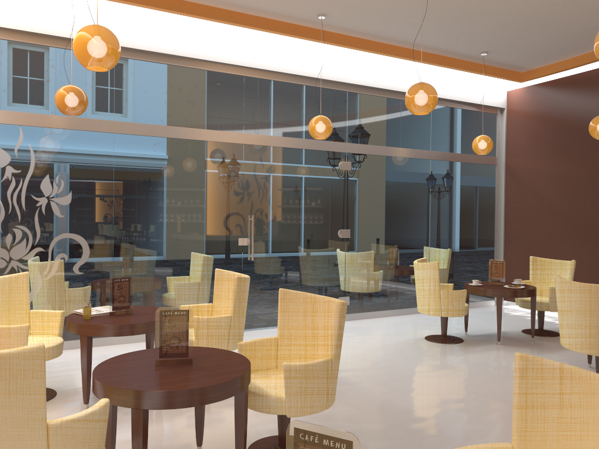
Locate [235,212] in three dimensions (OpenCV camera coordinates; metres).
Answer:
(-0.84, -0.16, 6.84)

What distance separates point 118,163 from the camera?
20.1 feet

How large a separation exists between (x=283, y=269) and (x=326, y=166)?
5.28 feet

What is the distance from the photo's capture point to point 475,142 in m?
7.61

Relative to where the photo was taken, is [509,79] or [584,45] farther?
[509,79]

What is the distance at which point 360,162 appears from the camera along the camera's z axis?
7.78m

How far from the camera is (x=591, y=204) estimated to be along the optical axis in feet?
25.5

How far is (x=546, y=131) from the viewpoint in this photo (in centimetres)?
847

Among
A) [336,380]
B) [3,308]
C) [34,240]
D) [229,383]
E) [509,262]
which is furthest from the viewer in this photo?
[509,262]

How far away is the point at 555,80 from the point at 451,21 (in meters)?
2.90

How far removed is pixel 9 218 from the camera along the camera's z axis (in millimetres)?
5593

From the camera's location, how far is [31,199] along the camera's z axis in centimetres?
569

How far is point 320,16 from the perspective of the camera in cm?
630

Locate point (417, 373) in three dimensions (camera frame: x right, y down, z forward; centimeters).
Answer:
(117, 148, 513)

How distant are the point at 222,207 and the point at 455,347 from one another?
3.37 meters

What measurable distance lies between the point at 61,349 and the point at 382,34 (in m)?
5.42

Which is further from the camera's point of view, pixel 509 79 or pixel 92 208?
pixel 509 79

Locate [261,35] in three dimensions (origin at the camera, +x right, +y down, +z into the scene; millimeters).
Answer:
(-487, -2442, 6693)

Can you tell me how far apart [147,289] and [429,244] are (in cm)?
454

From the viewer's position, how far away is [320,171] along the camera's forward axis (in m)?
7.45

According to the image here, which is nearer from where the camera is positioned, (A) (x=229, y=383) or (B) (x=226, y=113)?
(A) (x=229, y=383)

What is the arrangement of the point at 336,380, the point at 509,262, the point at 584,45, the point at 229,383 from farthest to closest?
the point at 509,262, the point at 584,45, the point at 336,380, the point at 229,383

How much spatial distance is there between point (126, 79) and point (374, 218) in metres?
4.01
